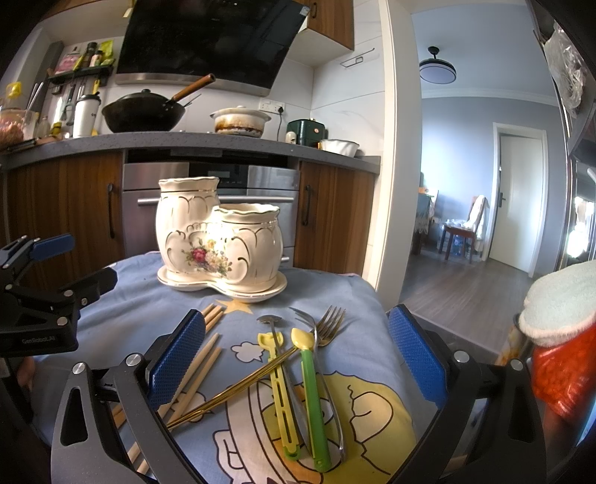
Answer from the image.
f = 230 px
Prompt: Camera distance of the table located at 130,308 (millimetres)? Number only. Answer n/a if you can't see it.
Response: 219

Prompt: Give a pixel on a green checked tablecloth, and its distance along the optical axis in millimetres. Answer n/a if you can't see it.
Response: n/a

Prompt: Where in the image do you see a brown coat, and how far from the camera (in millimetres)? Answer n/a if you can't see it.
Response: n/a

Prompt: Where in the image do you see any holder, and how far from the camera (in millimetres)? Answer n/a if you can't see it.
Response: 219,233, 248mm

